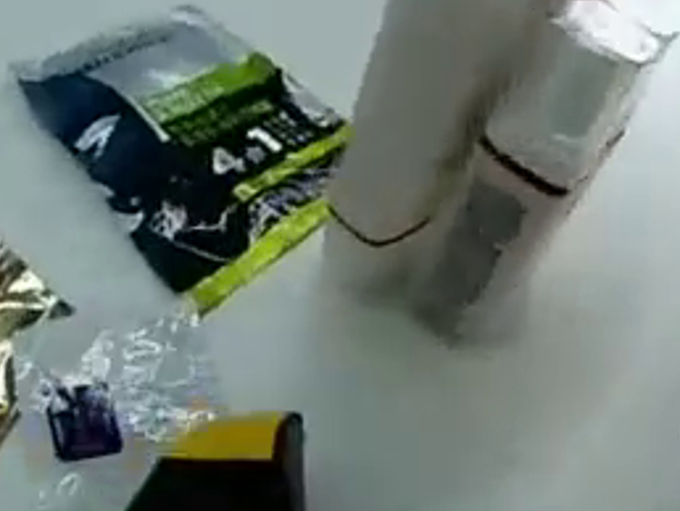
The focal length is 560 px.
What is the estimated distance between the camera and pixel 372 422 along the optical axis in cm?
17.0

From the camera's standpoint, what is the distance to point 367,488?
15.6cm

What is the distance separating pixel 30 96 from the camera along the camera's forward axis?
0.732ft

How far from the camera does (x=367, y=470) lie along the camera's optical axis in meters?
0.159

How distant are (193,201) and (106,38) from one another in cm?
12.5

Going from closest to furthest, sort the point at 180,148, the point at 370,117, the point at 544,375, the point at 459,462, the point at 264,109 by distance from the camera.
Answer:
the point at 370,117, the point at 459,462, the point at 544,375, the point at 180,148, the point at 264,109

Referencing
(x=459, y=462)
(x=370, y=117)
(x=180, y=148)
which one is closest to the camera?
(x=370, y=117)

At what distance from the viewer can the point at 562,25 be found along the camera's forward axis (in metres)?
0.108

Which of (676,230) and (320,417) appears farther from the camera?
(676,230)

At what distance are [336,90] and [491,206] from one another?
152 mm

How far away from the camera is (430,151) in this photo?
14.1 cm

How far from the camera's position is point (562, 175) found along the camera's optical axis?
0.126 metres

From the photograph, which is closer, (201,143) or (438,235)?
(438,235)

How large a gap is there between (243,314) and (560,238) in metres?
0.143

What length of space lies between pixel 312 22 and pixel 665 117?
0.838 feet

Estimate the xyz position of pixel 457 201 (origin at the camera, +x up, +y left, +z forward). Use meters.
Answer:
(0.015, -0.032, 0.150)

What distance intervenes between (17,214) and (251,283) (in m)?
0.096

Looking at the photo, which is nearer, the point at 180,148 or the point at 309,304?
the point at 309,304

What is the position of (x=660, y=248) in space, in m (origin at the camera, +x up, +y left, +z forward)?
(-0.001, -0.158, 0.245)

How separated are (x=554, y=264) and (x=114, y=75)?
0.218m

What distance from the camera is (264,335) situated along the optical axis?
0.181 meters

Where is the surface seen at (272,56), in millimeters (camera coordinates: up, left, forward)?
(101, 38, 278)

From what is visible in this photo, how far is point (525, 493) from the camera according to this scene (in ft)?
0.525
